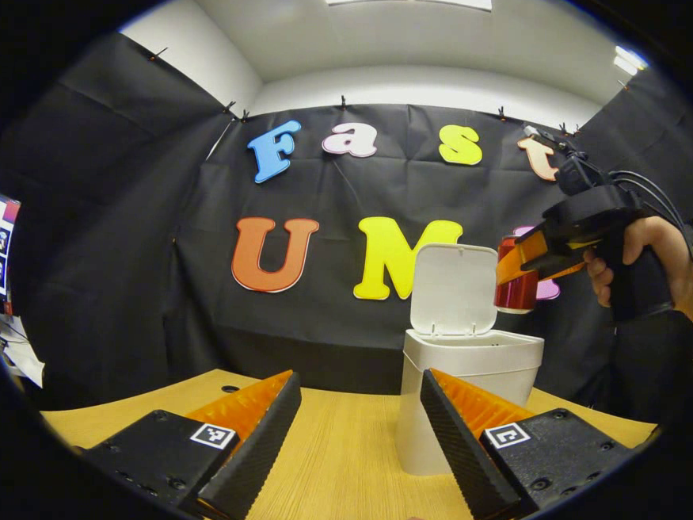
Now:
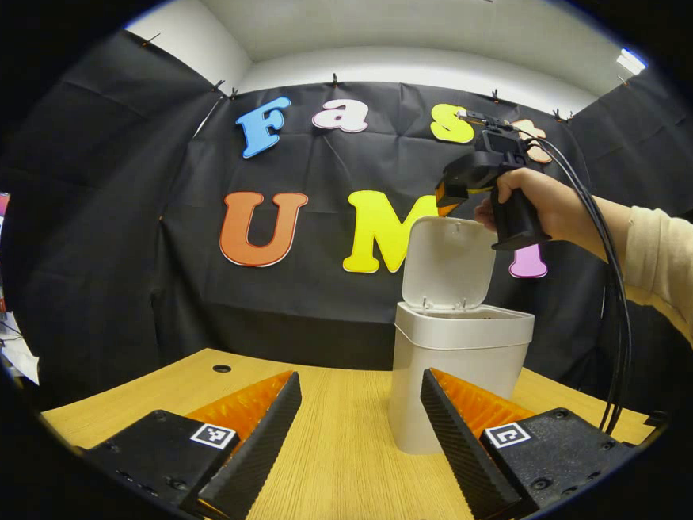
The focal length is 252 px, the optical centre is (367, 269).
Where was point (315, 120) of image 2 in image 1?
[325, 144]
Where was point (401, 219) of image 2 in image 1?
[411, 246]
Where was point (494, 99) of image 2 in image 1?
[501, 117]
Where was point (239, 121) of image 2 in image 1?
[251, 145]
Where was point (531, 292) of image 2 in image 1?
[543, 319]
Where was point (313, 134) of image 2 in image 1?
[323, 159]
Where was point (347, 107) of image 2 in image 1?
[356, 131]
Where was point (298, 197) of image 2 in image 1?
[309, 224]
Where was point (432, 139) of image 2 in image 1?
[440, 162]
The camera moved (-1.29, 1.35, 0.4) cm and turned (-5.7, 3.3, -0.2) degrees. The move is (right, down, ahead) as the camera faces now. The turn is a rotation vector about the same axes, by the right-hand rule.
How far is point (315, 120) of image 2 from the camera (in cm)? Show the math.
Match in image 1: (325, 144)
Lens distortion: too large to triangulate
Depth by eye ≈ 81.7 cm
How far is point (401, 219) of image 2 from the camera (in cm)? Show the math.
Match in image 1: (411, 246)
Lens distortion: too large to triangulate
Depth by eye ≈ 79.3 cm
